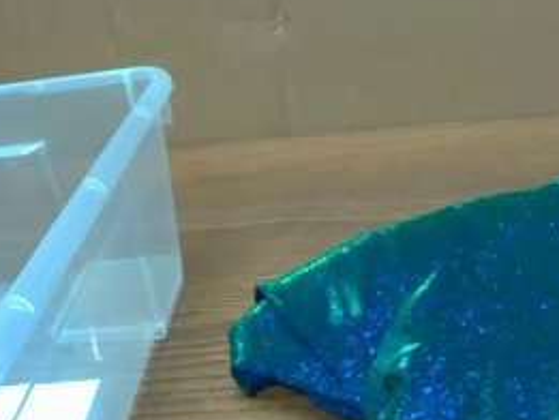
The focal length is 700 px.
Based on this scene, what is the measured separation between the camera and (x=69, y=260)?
0.259 meters

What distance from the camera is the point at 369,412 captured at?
302 mm

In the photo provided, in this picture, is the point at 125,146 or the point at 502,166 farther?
the point at 502,166

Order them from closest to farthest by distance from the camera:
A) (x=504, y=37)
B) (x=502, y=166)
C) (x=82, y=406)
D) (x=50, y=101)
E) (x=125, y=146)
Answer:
(x=82, y=406)
(x=125, y=146)
(x=50, y=101)
(x=502, y=166)
(x=504, y=37)

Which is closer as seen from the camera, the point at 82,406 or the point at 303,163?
the point at 82,406

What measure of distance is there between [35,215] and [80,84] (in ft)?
0.310

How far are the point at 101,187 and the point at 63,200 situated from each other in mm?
172

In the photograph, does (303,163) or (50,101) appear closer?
(50,101)

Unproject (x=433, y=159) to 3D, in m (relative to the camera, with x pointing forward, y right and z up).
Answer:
(0.564, 0.125, 0.041)

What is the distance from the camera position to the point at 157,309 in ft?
1.319

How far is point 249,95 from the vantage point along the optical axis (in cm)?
63.8

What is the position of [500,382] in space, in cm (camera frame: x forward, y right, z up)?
(28.2, 8.8, -6.9)

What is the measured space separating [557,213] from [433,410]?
15.3 cm

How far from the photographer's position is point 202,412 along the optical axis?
0.357 meters

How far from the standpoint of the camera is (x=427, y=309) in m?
0.326

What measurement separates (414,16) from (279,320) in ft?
1.110

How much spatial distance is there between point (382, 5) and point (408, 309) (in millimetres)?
337

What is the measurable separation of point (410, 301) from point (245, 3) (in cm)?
35.7

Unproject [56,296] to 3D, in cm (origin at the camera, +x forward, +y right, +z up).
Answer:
(25.3, -8.1, -3.1)

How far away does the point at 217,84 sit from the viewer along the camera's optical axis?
2.086 feet

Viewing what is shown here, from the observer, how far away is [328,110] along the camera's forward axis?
635 millimetres

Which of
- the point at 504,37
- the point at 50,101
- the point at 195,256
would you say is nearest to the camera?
the point at 50,101

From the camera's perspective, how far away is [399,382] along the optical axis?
0.297 meters
